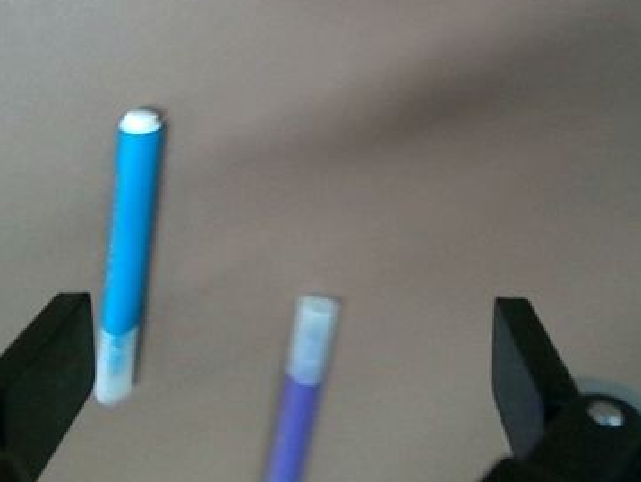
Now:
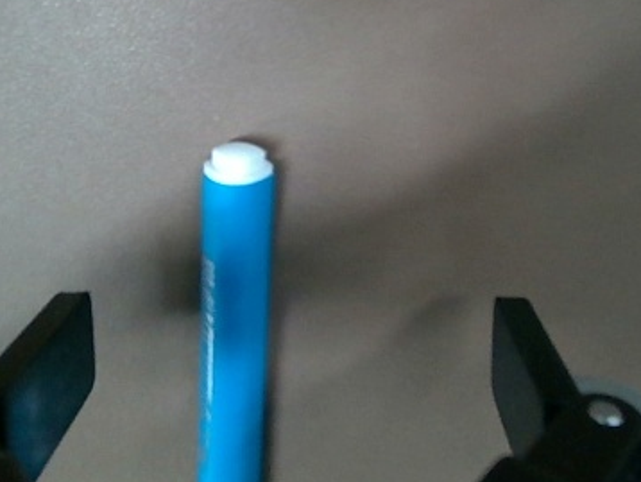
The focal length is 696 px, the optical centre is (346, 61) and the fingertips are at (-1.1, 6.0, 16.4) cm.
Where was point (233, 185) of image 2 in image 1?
[136, 134]
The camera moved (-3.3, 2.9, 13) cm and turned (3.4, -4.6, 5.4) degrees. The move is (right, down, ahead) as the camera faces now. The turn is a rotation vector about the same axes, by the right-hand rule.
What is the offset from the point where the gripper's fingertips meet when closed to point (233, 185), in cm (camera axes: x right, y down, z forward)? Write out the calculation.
Same point in image 1: (136, 134)
Lens distortion: small
Corrected for the turn = (136, 134) rotated by (-3.4, 4.6, -5.4) degrees = (204, 191)
Parallax in x = 204 - 233 = -29 px
Pixels from centre = 204 - 346 = -142 px
Depth = (focal length · move right - pixels from centre · move ahead) / parallax = (696 · (-3.3) - (-142) · 13) / (-29) = (-2296.8 - (-1846)) / (-29) = -450.8 / (-29) = 15.5 cm
Right of the camera = (x - centre x) · depth / focal length = (233 - 346) · 15.5 / 696 = -2.5 cm
Down from the camera = (y - centre y) · depth / focal length = (185 - 61) · 15.5 / 696 = 2.8 cm
Offset = (right, down, depth) - fingertips = (-2.5, 2.8, 15.5) - (-1.1, 6.0, 16.4) = (-1.4, -3.2, -0.9) cm
Between the fingers? no
